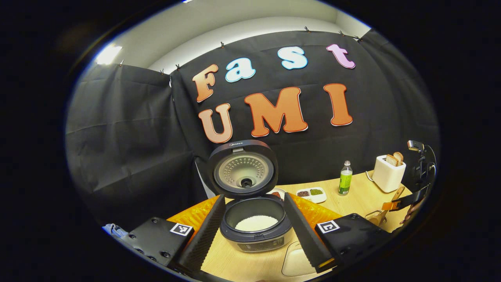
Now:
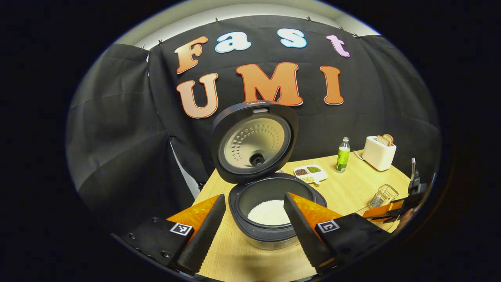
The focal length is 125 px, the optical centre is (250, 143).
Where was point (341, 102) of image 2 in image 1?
[350, 122]
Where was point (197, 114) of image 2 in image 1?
[217, 140]
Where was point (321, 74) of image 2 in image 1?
[325, 94]
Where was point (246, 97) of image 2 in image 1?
[255, 125]
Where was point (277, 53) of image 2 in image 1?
[279, 78]
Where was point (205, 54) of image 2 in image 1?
[218, 83]
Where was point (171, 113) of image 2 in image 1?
[196, 136]
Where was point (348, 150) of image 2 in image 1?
[350, 173]
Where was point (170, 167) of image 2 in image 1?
[193, 181]
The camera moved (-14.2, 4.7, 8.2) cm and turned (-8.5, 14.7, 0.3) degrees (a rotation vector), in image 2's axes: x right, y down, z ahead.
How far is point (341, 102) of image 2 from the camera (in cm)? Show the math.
Same point in image 1: (350, 122)
Lens distortion: too large to triangulate
Depth ~ 59.2 cm
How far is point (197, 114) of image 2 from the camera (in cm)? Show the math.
Same point in image 1: (217, 140)
Lens distortion: too large to triangulate
Depth ~ 75.3 cm
